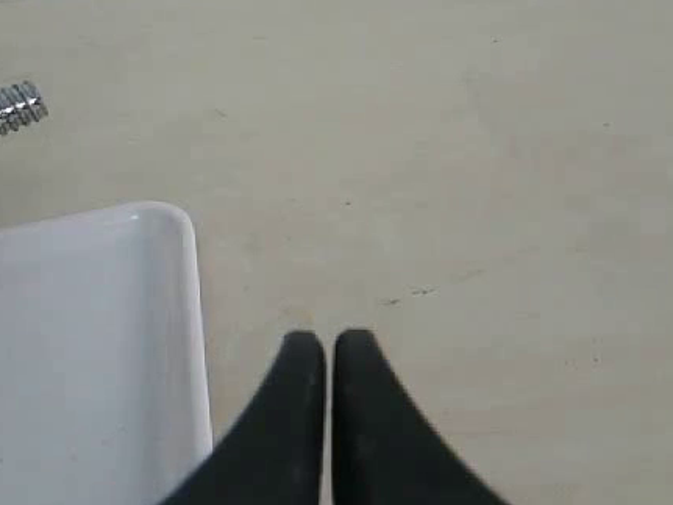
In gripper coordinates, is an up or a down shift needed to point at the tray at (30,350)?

The gripper should go down.

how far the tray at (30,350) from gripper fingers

26.7 centimetres, roughly.

